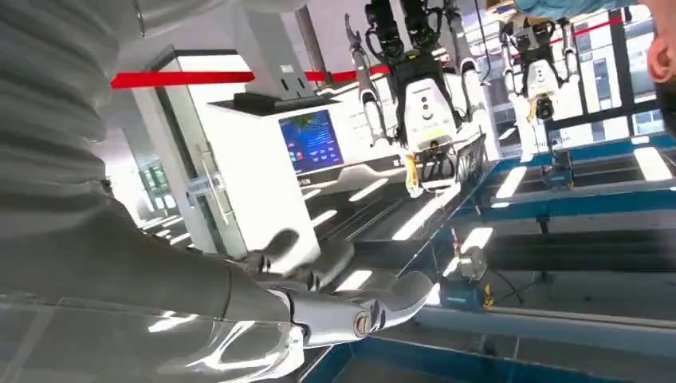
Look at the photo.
Query: Let me know the depth of pixel 249,195.
Result: 326 centimeters
Query: So how far away from us is pixel 265,92 in this picture?
Result: 134 centimeters
Query: checking depth order, pixel 556,323 or pixel 197,148 nearer the camera?
Result: pixel 556,323
Query: Is pixel 497,317 or pixel 270,45 the nearer one?
Result: pixel 270,45
Query: Along the viewing direction, how far away is pixel 241,152?
Result: 324 centimeters
Query: Measure pixel 265,92 to pixel 241,152, straight line.
Result: 200 centimeters
